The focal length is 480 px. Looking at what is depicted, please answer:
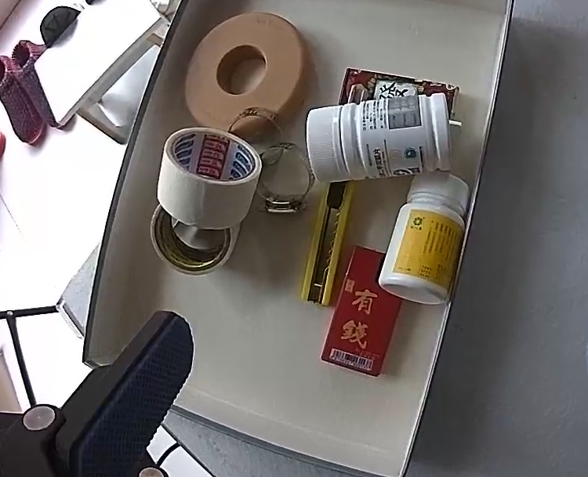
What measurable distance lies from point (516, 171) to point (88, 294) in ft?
0.974

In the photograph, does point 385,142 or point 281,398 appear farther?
point 281,398

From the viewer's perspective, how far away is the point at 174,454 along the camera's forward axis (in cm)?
91.3

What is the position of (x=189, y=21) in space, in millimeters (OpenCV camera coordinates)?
(-75, -140, 295)

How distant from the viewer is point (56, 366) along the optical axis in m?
1.024

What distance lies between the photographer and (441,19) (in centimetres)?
26.5

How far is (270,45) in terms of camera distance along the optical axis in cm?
27.7

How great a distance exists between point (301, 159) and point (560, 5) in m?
0.194

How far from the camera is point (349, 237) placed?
0.273 metres

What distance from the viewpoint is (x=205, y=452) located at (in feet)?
0.982

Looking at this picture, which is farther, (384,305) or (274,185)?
(274,185)

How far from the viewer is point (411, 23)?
0.270 m

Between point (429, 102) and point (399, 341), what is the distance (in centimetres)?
13.2

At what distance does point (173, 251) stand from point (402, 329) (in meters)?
0.135

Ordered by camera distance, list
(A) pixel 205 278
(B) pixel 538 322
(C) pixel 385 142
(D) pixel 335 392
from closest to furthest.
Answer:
(C) pixel 385 142
(B) pixel 538 322
(D) pixel 335 392
(A) pixel 205 278

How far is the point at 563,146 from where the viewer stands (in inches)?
9.61

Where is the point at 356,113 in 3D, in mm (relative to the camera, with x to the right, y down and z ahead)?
(29, -60, 224)

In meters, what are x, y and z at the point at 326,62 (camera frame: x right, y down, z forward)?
(0.018, -0.108, 0.283)

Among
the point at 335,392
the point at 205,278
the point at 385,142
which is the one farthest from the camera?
the point at 205,278

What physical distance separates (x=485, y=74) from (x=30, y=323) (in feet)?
3.784

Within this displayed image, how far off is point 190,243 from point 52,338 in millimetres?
927

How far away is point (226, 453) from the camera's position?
0.294 meters
